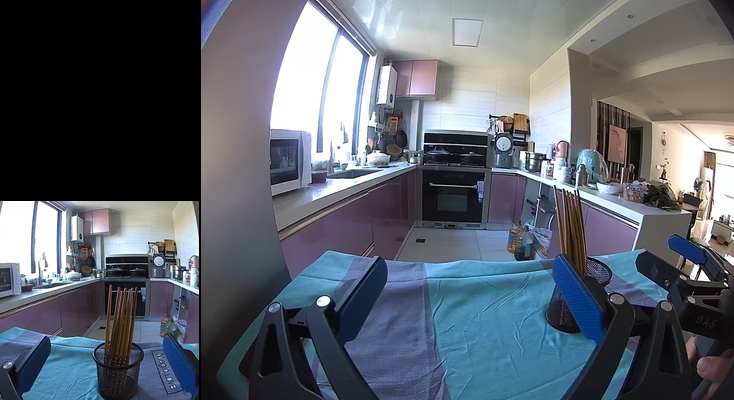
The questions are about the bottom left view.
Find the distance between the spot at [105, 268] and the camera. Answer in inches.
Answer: Depth: 111.6 in.
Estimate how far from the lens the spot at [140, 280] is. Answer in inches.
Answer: Roughly 89.3 in from the viewpoint.
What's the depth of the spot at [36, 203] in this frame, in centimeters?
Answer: Close to 150.6 cm.
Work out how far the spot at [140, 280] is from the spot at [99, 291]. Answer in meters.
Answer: Straight line: 0.738 m.
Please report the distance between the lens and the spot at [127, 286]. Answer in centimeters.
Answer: About 235.5 cm.
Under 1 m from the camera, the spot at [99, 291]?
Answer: No.
